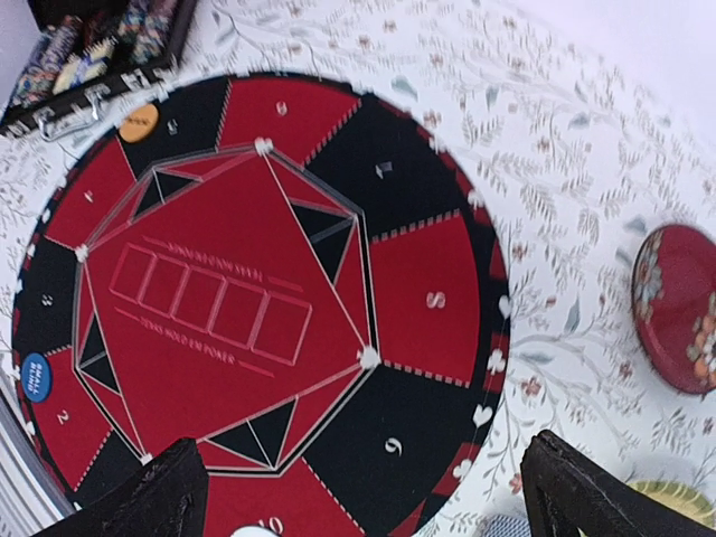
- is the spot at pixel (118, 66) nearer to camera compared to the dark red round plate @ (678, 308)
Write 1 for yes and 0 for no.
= 0
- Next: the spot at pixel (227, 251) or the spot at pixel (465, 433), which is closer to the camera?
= spot at pixel (465, 433)
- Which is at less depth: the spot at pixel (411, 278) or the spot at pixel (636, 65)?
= spot at pixel (411, 278)
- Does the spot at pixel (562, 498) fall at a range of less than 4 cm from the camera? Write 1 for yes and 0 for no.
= 0
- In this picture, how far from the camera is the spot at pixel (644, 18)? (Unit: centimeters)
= 30.9
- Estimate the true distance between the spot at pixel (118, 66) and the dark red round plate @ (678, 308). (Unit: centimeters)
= 65.8
